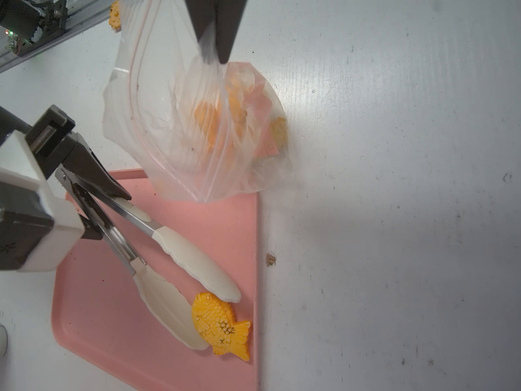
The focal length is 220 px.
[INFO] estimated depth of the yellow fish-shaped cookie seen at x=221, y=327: 8.2 inches
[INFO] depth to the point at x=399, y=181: 7.3 inches
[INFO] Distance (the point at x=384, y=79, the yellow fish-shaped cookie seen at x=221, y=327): 9.8 inches
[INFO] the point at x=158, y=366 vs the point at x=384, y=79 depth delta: 1.7 inches
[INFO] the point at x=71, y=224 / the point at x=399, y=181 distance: 8.9 inches
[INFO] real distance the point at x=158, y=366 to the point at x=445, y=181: 12.3 inches
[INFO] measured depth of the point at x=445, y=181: 7.0 inches
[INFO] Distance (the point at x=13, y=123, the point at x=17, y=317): 15.7 inches
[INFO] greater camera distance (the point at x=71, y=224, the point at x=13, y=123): the point at x=13, y=123
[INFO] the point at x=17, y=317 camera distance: 13.2 inches
